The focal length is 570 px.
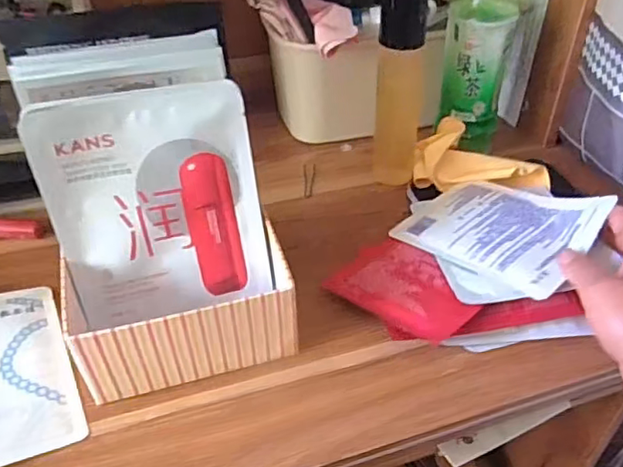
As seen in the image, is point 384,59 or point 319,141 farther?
point 319,141

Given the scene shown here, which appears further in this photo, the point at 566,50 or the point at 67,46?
the point at 566,50

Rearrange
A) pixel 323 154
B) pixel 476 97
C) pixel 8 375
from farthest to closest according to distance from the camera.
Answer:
pixel 323 154, pixel 476 97, pixel 8 375

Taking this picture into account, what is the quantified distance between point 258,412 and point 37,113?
229mm

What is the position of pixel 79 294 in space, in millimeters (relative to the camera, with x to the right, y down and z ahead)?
(-160, 45, 413)

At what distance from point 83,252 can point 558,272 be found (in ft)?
1.103

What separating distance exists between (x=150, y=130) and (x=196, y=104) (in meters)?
0.034

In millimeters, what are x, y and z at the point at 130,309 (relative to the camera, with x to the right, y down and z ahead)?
(-129, 57, 422)

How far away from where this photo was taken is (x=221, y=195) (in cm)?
41.6

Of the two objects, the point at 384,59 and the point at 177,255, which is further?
the point at 384,59

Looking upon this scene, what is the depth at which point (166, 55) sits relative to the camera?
0.399 metres

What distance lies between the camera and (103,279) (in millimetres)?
409

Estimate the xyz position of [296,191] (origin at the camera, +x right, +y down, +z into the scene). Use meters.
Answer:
(-0.012, -0.039, 0.581)

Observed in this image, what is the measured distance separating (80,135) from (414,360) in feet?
0.876

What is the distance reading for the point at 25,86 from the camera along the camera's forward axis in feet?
1.211

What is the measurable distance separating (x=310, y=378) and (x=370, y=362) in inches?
1.80

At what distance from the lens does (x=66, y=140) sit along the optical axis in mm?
377

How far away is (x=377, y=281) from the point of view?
0.451m

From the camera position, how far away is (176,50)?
0.401 metres

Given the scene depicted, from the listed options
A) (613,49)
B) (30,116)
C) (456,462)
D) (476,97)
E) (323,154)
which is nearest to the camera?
(30,116)

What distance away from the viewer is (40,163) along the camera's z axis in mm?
375

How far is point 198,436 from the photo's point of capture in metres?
0.363

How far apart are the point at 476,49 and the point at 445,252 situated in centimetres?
20.6
